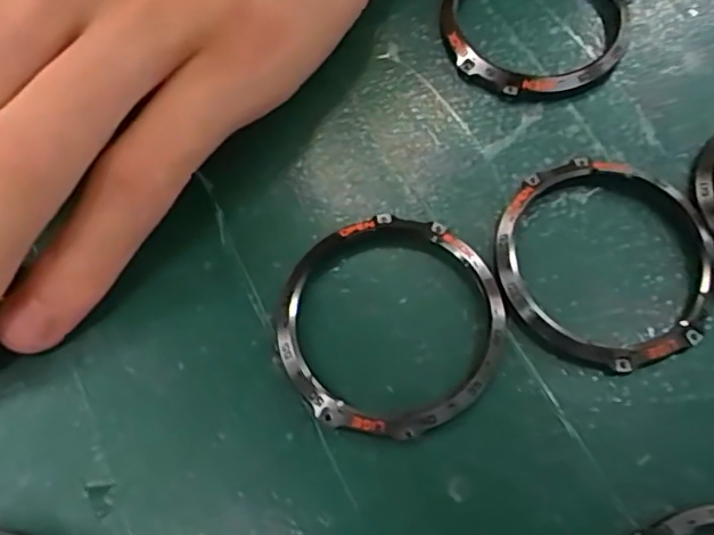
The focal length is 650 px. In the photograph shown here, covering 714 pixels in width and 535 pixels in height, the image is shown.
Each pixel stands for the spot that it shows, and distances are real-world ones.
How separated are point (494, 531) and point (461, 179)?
0.076 m

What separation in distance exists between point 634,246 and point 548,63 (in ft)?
0.167

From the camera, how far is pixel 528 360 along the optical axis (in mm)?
132

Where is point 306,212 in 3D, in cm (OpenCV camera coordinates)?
(-1.1, -1.3, 14.7)

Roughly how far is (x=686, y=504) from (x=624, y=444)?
1.5 cm

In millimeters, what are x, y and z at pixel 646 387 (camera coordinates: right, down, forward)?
(59, 25, 130)

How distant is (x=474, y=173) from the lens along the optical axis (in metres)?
0.150

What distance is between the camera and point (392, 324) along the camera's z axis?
5.37 inches

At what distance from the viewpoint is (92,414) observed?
13.5 cm

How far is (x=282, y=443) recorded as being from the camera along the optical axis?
0.130 meters

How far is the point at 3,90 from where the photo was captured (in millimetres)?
121

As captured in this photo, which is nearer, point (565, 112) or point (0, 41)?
point (0, 41)

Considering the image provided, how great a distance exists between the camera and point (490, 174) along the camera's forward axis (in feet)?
0.490

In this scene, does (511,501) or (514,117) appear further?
(514,117)

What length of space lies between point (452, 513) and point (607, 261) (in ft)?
0.211

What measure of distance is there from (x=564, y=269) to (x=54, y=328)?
109mm

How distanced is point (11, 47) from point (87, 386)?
6.7cm

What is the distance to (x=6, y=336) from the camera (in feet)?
0.437

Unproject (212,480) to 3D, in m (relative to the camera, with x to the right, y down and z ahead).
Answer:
(-0.029, 0.042, 0.130)

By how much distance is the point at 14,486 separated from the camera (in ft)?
0.426

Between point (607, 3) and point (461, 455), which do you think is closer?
point (461, 455)
